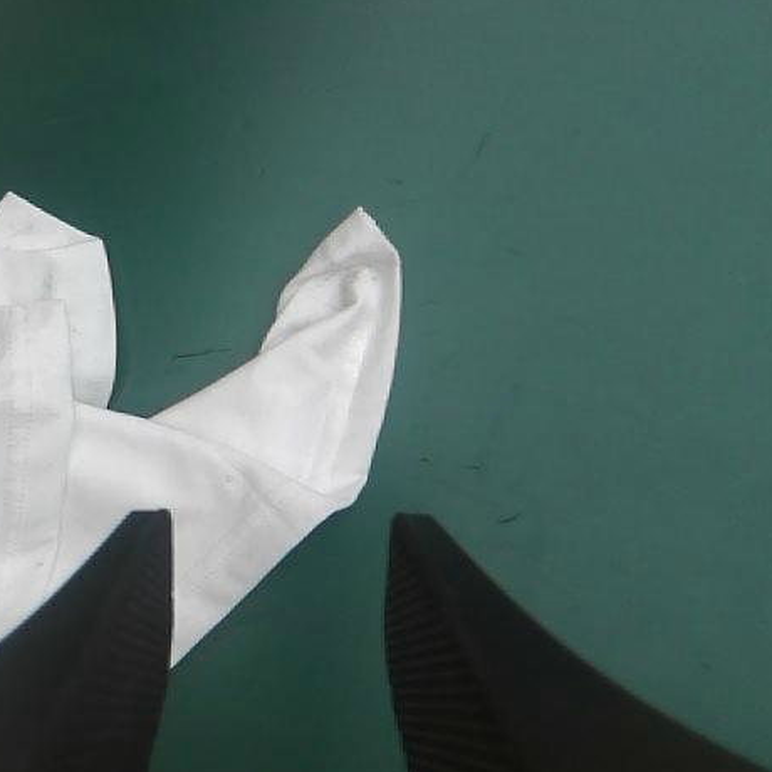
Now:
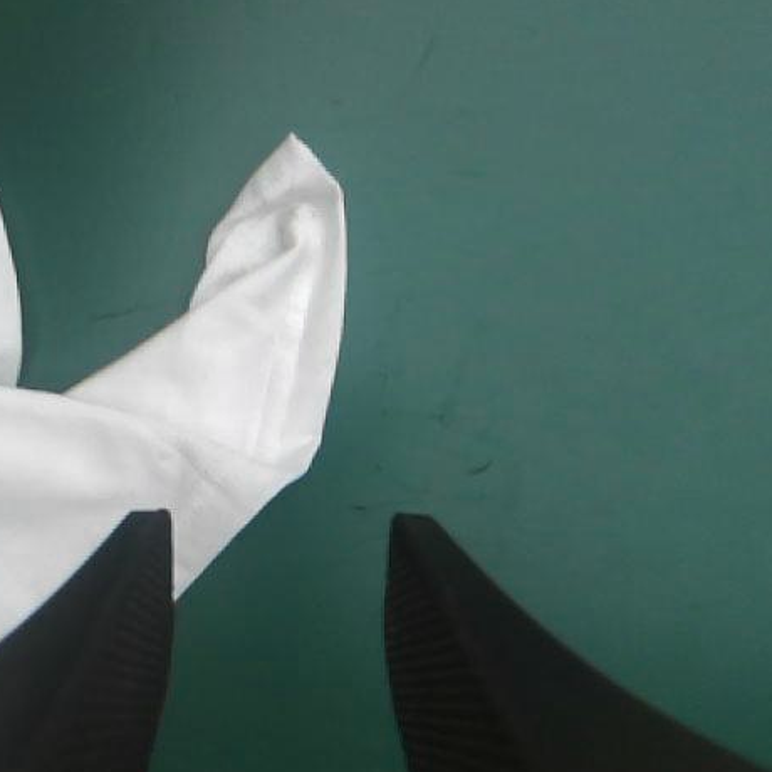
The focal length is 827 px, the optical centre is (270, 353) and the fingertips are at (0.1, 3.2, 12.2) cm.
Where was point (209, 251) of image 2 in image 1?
[280, 304]
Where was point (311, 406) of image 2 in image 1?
[360, 448]
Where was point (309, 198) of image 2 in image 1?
[371, 263]
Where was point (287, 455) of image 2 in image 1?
[337, 488]
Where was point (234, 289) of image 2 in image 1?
[299, 338]
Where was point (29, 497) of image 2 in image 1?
[111, 506]
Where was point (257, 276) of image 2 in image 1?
[320, 327]
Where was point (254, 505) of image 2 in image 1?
[305, 528]
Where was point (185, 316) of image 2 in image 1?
[255, 359]
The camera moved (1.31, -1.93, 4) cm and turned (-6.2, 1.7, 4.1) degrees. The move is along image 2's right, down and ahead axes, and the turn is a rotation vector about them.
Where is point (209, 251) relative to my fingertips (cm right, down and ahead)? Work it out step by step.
In image 1: (280, 304)
Lens distortion: small
Without the rotation = (280, 304) rotated by (6.2, -1.7, -4.1) degrees = (249, 214)
Parallax in x = 249 - 209 = 40 px
Pixels from centre = 249 - 270 = -21 px
Depth = (focal length × move right - pixels from centre × move ahead) / parallax = (827 × 1.31 - (-21) × 4) / 40 = (1083.37 - (-84)) / 40 = 1167.37 / 40 = 29.2 cm
Right of the camera = (x - centre x) × depth / focal length = (209 - 270) × 29.2 / 827 = -2.2 cm
Down from the camera = (y - centre y) × depth / focal length = (251 - 353) × 29.2 / 827 = -3.6 cm
Offset = (right, down, depth) - fingertips = (-2.2, -3.6, 29.2) - (0.1, 3.2, 12.2) = (-2.3, -6.8, 17.0) cm
If I closed now, would that point be between the fingertips? no
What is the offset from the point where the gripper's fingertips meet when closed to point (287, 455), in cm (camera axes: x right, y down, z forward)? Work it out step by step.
In image 1: (337, 488)
Lens distortion: small
Without the rotation = (337, 488) rotated by (6.2, -1.7, -4.1) degrees = (318, 393)
Parallax in y = 393 - 455 = -62 px
Pixels from centre = 393 - 353 = 40 px
Depth = (focal length × move down - pixels from centre × move ahead) / parallax = (827 × (-1.93) - 40 × 4) / (-62) = (-1596.11 - 160) / (-62) = -1756.11 / (-62) = 28.3 cm
Right of the camera = (x - centre x) × depth / focal length = (287 - 270) × 28.3 / 827 = 0.6 cm
Down from the camera = (y - centre y) × depth / focal length = (455 - 353) × 28.3 / 827 = 3.5 cm
Offset = (right, down, depth) - fingertips = (0.6, 3.5, 28.3) - (0.1, 3.2, 12.2) = (0.5, 0.3, 16.1) cm
If I closed now, would that point be between the fingertips? no
